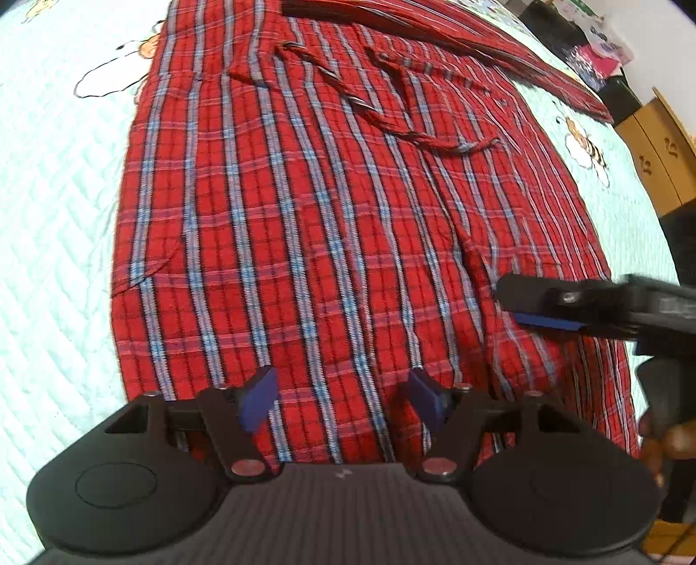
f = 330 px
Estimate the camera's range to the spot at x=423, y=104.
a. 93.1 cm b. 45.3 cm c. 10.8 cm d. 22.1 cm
d. 22.1 cm

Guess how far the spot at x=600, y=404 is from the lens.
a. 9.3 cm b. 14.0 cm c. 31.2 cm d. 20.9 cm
d. 20.9 cm

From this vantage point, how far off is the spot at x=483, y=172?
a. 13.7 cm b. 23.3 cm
b. 23.3 cm

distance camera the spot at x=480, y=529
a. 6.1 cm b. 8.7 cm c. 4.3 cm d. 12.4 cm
c. 4.3 cm

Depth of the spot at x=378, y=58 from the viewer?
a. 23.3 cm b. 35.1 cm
a. 23.3 cm

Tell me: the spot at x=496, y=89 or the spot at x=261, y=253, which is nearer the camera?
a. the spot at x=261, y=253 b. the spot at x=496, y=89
a. the spot at x=261, y=253

